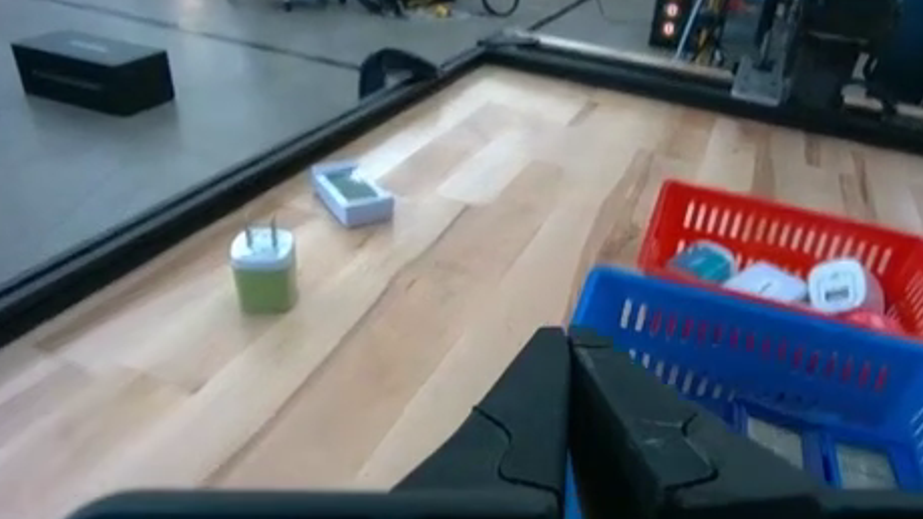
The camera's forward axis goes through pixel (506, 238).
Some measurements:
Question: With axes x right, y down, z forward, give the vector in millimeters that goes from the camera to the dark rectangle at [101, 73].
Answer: (-1563, -632, 2492)

